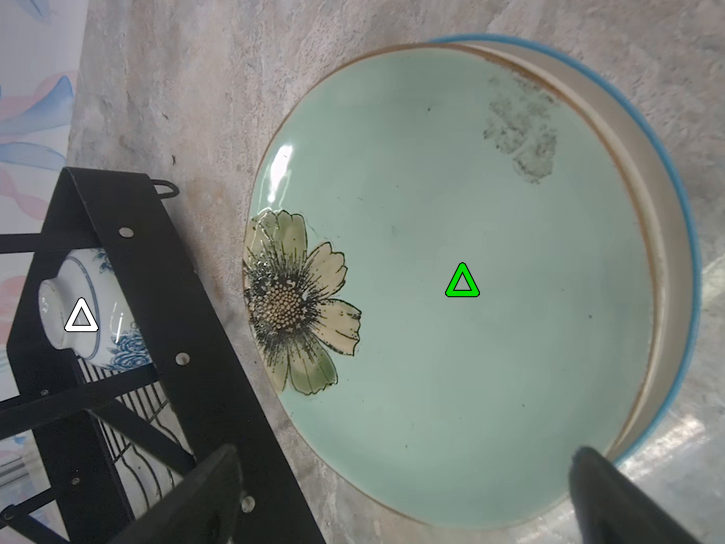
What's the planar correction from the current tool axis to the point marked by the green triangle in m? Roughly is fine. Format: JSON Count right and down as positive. {"right_m": 0.03, "down_m": -0.01}
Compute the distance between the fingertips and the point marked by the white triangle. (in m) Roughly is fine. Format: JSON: {"value_m": 0.28}
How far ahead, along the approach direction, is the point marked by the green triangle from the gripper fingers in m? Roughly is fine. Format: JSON {"value_m": 0.08}
